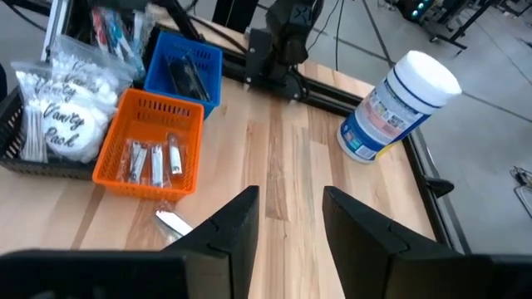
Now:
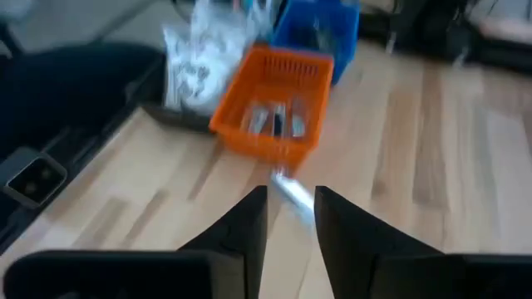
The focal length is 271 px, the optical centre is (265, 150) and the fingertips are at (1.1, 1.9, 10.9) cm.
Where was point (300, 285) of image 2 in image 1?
out of view
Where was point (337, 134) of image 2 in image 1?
[208, 164]
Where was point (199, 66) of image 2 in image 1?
[71, 111]
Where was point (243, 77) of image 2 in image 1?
[119, 120]
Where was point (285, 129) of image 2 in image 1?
[164, 167]
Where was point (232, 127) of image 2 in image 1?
[113, 177]
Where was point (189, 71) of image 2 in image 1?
[57, 118]
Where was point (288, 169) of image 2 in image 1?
[170, 203]
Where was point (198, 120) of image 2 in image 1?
[73, 169]
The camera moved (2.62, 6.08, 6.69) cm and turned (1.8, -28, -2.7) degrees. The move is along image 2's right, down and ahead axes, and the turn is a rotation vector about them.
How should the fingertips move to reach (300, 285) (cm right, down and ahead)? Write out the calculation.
Same point in image 1: out of view, so can't triangulate
Depth ≈ 23.9 cm
Right of the camera = (x − centre x) × depth / focal length = (300 − 265) × 23.9 / 271 = 3.1 cm
Down from the camera = (y − centre y) × depth / focal length = (285 − 150) × 23.9 / 271 = 11.9 cm
From the fingertips = (right, down, depth) − fingertips = (3.1, 11.9, 23.9) − (1.1, 1.9, 10.9) = (2.0, 10.0, 13.0) cm
Would closing now pinch that exact spot? no
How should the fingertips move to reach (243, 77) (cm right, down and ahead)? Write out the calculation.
Same point in image 1: (119, 120)
Lens distortion: small
Without the rotation = (119, 120) rotated by (-1.8, 28, 2.7) degrees = (265, 129)
Shift in y = 129 − 77 = 52 px
Pixels from centre = 129 − 150 = -21 px
Depth = (focal length × move down − pixels from centre × move ahead) / shift = (271 × 6.08 − (-21) × 6.69) / 52 = (1647.68 − (-140.49)) / 52 = 1788.17 / 52 = 34.4 cm
Right of the camera = (x − centre x) × depth / focal length = (243 − 265) × 34.4 / 271 = -2.8 cm
Down from the camera = (y − centre y) × depth / focal length = (77 − 150) × 34.4 / 271 = -9.3 cm
From the fingertips = (right, down, depth) − fingertips = (-2.8, -9.3, 34.4) − (1.1, 1.9, 10.9) = (-3.9, -11.2, 23.5) cm
Would closing now pinch that exact spot? no
